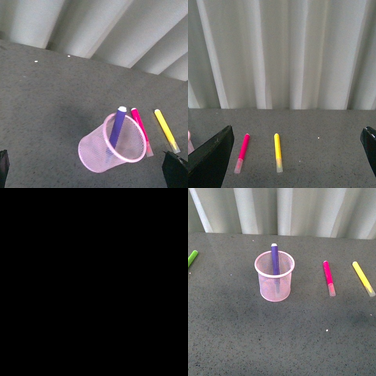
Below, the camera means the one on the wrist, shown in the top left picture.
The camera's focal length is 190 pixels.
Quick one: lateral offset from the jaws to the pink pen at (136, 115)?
Right by 6.9 inches
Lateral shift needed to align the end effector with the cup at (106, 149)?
Right by 2.1 inches
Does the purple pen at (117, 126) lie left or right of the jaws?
Right
